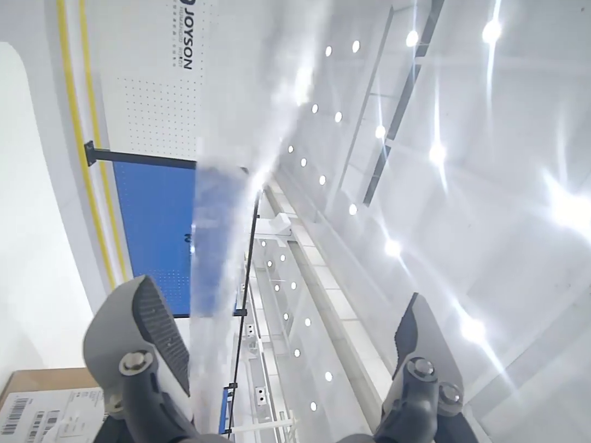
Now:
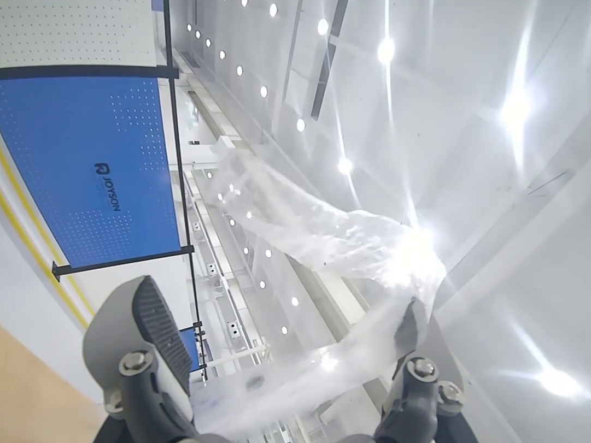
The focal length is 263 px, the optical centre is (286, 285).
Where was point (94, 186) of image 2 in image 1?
[177, 250]
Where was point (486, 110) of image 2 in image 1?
[537, 207]
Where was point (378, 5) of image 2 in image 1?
[431, 116]
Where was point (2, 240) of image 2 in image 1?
[96, 284]
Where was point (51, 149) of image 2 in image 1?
[153, 218]
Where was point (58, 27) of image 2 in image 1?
[180, 132]
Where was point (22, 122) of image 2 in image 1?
[137, 196]
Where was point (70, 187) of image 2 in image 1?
[158, 248]
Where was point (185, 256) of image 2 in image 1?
[237, 317]
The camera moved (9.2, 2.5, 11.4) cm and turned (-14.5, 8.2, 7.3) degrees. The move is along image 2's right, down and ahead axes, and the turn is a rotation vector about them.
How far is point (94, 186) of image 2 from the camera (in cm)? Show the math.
Match in image 1: (177, 250)
Lens distortion: too large to triangulate
Depth by eye ≈ 180.0 cm
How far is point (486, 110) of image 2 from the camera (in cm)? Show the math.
Match in image 1: (537, 207)
Lens distortion: too large to triangulate
Depth by eye ≈ 318.0 cm
